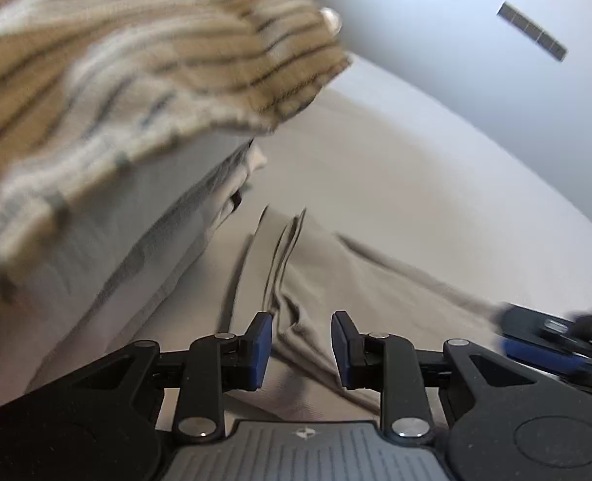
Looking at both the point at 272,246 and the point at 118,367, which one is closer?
the point at 118,367

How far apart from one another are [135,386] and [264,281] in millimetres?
187

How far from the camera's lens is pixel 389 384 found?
7.6 cm

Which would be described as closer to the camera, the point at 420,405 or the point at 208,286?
the point at 420,405

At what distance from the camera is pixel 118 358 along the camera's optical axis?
0.085 metres

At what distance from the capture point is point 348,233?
13.80 inches

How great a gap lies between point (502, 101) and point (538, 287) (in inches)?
61.35

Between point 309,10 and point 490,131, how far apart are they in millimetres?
1882

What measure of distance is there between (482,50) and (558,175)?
807 millimetres

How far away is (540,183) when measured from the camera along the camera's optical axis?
1.012 metres

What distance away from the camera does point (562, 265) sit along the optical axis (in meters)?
0.575

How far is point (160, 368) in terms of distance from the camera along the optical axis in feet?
0.287

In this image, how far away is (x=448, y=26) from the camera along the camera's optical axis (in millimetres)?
1505

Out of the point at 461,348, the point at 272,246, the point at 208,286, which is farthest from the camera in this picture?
the point at 272,246

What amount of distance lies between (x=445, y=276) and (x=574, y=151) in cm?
187.2

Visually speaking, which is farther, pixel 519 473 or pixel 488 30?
pixel 488 30

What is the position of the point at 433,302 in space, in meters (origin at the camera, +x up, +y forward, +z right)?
(-0.057, 0.312, 0.125)

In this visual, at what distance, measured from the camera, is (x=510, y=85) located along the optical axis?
5.011 feet

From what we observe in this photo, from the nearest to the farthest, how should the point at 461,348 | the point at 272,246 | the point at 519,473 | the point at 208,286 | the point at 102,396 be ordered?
the point at 519,473 < the point at 102,396 < the point at 461,348 < the point at 208,286 < the point at 272,246

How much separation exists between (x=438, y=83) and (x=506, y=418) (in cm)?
195.8

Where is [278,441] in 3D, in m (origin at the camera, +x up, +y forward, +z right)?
(-0.036, 0.058, -0.003)

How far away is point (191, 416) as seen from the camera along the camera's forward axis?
0.211 feet

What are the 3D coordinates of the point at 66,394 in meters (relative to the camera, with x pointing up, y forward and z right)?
(-0.033, 0.063, -0.050)
